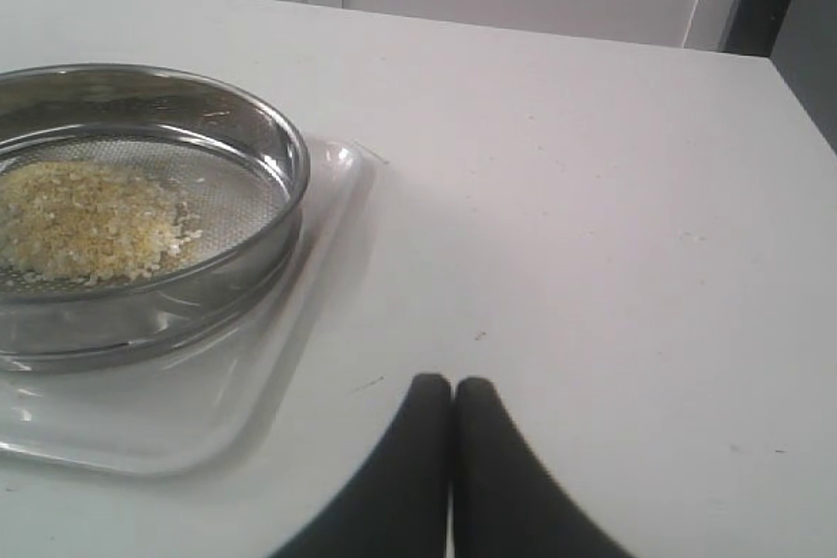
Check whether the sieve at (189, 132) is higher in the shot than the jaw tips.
Yes.
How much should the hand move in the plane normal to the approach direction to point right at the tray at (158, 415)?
Left: 12.0 centimetres; down: 9.8 centimetres.
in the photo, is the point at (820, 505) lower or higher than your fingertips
Lower.
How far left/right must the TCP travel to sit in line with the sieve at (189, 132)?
Left: 15.6 centimetres.
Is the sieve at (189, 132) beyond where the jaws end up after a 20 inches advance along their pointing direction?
No.
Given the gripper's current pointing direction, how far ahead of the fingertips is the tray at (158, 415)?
~15.1 centimetres.
